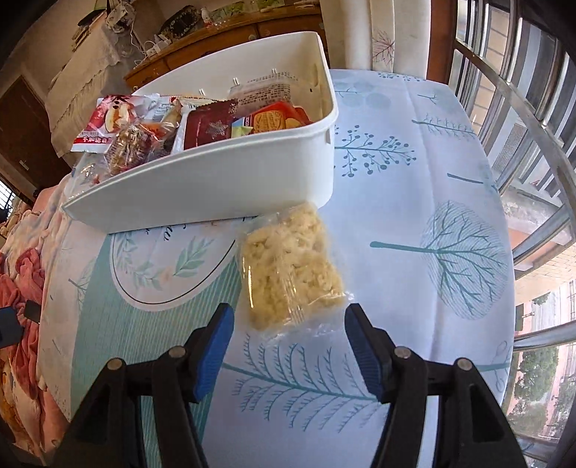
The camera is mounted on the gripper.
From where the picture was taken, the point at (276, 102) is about 0.20 meters away.
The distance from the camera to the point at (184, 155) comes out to 0.12 meters.
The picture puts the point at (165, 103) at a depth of 0.24 meters.
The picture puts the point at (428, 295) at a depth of 0.13 meters.
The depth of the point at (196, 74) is 0.26 meters.
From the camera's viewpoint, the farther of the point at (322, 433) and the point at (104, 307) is the point at (104, 307).
